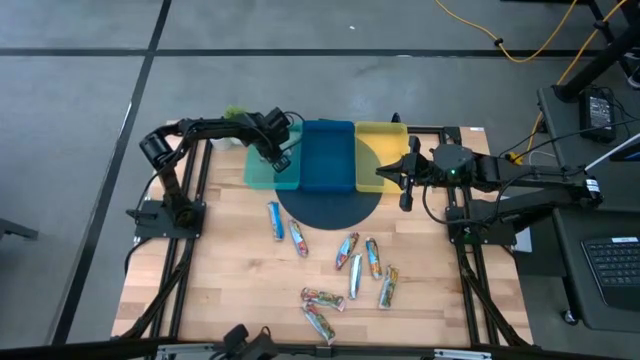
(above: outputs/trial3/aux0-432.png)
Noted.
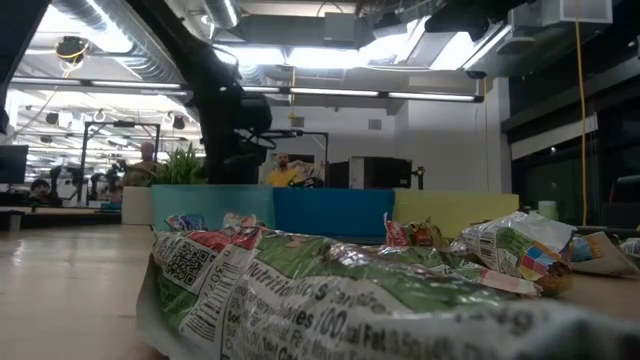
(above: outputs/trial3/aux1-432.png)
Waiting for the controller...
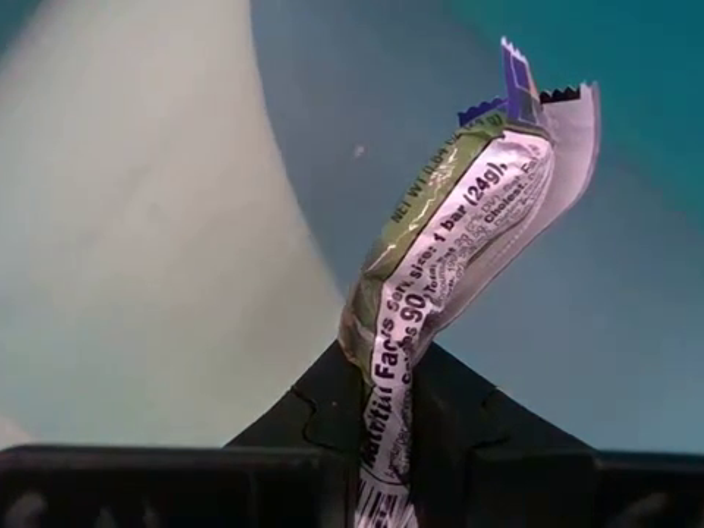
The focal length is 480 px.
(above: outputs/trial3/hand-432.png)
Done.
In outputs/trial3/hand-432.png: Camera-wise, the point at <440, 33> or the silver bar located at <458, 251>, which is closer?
the silver bar located at <458, 251>
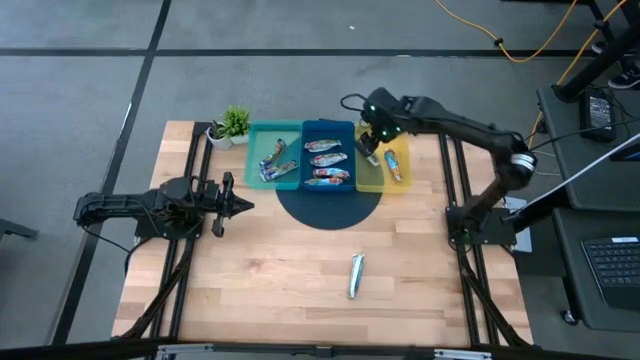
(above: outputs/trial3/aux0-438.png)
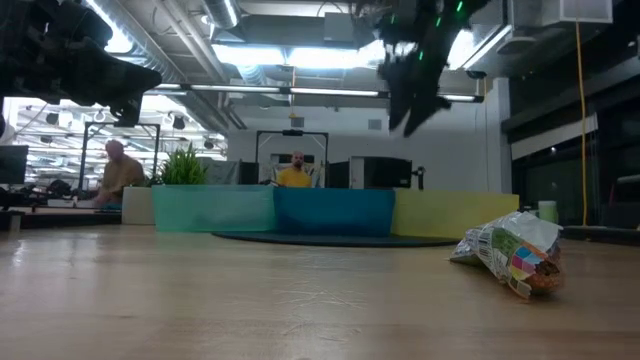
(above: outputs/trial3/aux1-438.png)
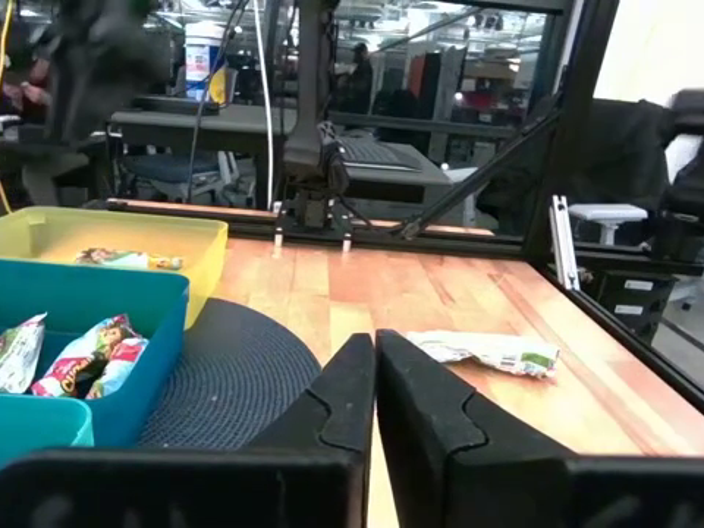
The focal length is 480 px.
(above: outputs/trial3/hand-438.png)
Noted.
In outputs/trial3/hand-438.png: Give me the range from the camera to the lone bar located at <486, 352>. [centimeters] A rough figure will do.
45 cm
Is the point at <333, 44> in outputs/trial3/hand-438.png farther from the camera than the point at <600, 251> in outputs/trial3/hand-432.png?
yes
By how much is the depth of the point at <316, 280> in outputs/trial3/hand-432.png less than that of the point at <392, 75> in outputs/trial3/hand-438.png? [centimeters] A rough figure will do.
354 cm
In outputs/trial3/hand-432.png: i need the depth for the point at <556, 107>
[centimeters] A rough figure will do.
9 cm
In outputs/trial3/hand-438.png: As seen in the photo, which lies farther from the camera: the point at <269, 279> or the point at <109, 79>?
the point at <269, 279>
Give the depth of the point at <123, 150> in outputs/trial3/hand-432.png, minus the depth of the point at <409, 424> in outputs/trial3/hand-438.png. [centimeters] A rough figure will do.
4 cm
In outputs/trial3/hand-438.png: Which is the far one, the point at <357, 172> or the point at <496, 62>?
the point at <496, 62>
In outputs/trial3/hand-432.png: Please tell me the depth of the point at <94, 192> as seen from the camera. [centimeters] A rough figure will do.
12 cm
